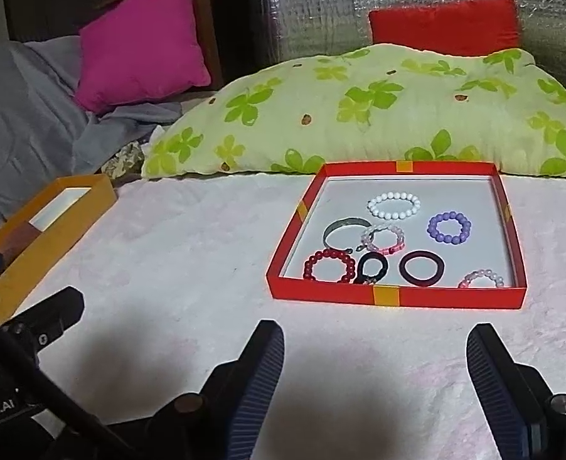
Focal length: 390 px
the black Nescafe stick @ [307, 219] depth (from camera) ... not in the image
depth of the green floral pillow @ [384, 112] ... 57 cm
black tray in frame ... N
